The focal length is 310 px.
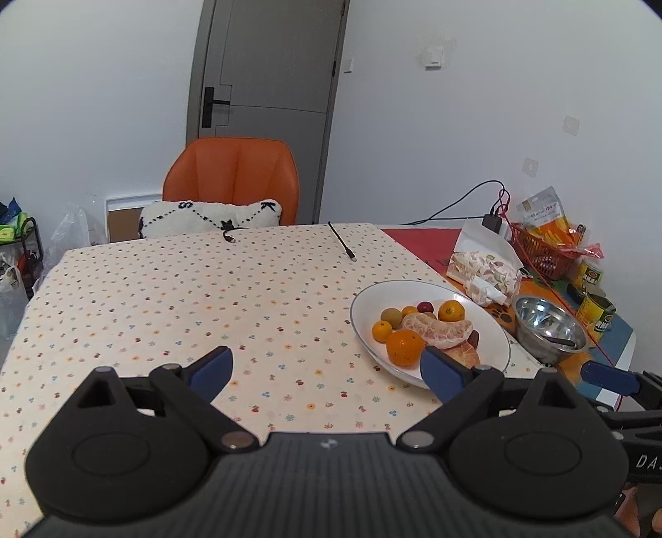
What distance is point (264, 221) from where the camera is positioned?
3.085ft

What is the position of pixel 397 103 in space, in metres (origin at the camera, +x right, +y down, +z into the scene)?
(0.325, -0.813, 1.260)

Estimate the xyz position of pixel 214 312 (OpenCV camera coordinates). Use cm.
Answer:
(-14.8, 4.7, 37.9)

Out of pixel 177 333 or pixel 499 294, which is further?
pixel 499 294

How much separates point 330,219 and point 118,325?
1729 mm

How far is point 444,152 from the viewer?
42.72 inches

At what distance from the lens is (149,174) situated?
1.471 meters

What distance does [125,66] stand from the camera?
108.2 cm

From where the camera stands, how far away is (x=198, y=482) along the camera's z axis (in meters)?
0.045

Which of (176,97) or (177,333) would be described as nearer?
(177,333)

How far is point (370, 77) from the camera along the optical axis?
4.575ft

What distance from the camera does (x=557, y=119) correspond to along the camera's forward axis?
64.0 cm

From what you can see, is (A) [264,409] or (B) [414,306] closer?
(A) [264,409]

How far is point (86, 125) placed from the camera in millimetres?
1134

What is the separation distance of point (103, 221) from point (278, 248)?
145.6cm

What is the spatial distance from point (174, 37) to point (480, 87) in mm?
1534

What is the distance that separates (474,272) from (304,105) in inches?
63.48

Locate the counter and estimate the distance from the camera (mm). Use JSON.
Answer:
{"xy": [165, 298], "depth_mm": 389}
